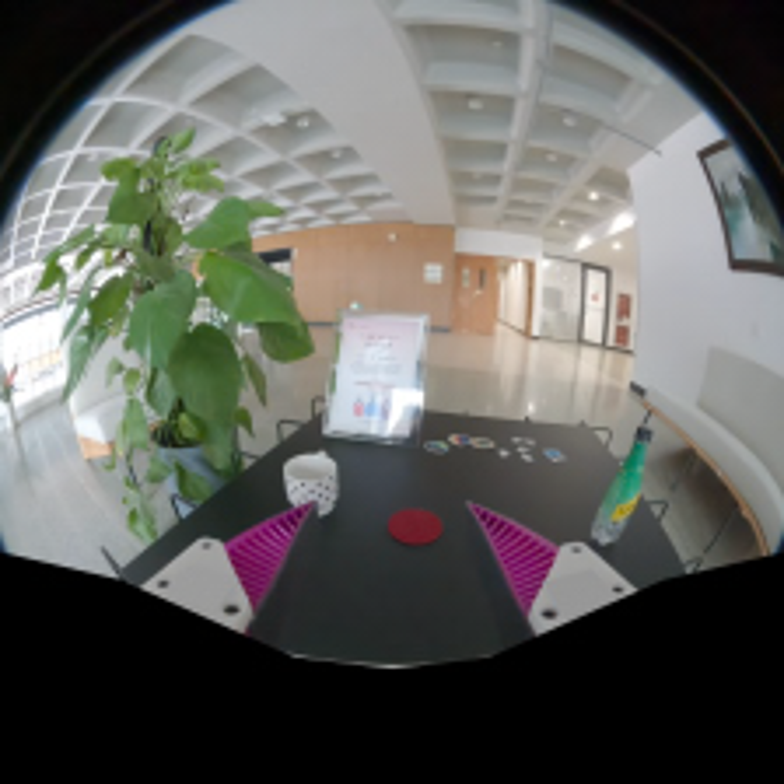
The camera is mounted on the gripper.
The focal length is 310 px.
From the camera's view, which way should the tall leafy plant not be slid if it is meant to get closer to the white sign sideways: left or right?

left

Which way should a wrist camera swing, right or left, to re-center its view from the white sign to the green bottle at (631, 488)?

right

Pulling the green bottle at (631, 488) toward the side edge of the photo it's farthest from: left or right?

left

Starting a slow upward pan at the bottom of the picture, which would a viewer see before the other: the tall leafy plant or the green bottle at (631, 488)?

the green bottle

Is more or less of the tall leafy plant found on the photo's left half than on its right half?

more

